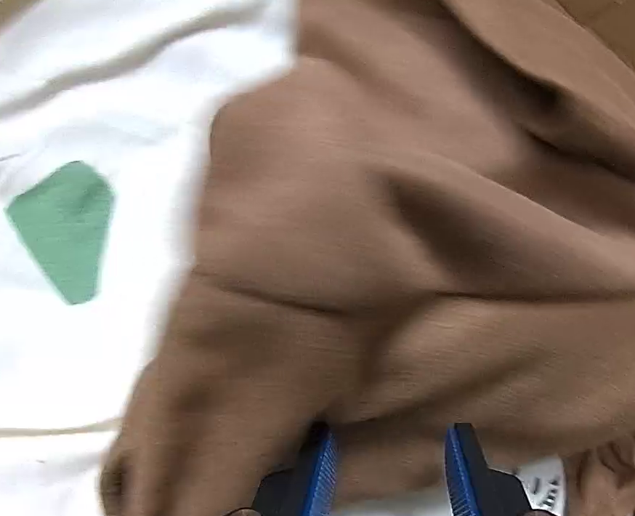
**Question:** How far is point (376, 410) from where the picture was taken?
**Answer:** 117mm.

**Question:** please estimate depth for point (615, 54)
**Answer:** 378mm.

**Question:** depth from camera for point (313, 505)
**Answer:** 81mm.

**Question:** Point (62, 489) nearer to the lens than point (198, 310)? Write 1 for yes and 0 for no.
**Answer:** 0

